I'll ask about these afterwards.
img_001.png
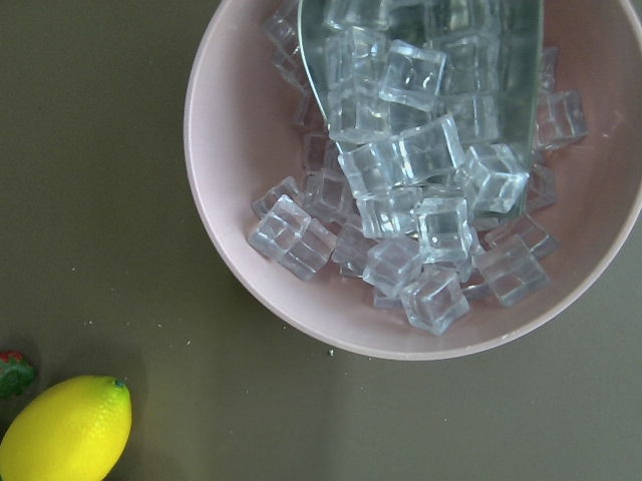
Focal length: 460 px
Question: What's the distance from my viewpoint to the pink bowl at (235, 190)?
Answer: 24.5 cm

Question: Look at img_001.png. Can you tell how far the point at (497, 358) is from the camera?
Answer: 29.6 cm

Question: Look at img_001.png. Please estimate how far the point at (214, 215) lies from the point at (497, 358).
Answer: 20.0 cm

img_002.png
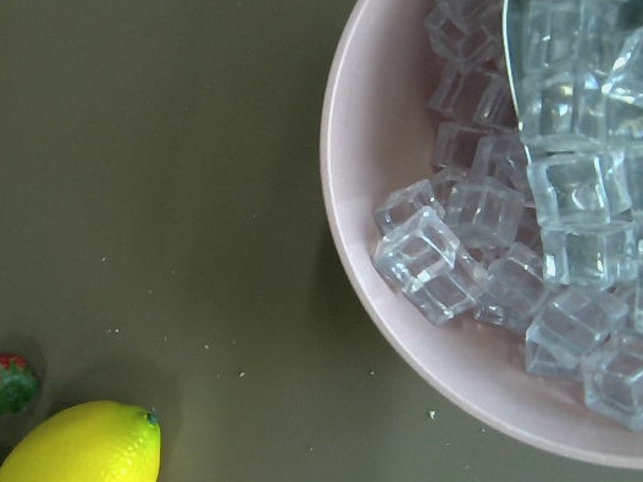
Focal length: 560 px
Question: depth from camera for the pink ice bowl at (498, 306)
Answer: 23.0 cm

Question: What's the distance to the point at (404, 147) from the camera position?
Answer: 25.2 cm

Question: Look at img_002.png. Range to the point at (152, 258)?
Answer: 30.4 cm

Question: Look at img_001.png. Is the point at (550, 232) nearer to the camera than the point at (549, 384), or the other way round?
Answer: the point at (550, 232)

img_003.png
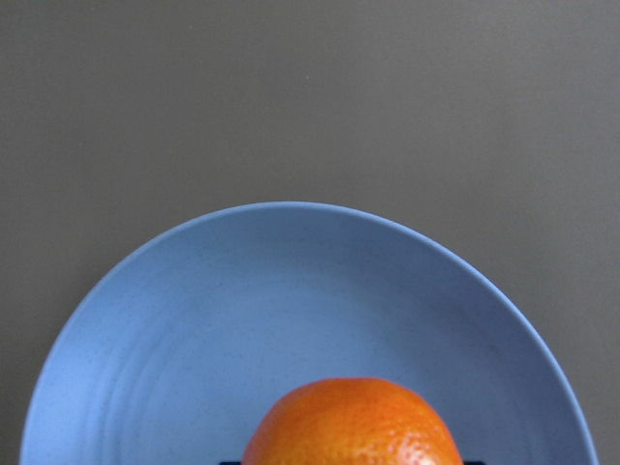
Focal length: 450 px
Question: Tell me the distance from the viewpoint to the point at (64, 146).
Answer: 23.5 cm

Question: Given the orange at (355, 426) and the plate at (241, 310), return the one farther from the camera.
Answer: the plate

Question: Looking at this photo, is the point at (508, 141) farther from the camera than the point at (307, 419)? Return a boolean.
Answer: true

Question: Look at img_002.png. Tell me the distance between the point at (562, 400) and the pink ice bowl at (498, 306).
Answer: 4.1 cm

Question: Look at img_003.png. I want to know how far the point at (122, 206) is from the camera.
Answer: 22.7 cm

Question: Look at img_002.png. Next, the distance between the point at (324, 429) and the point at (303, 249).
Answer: 9.4 cm

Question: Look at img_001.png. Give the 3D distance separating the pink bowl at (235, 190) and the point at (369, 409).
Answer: 17.1 cm

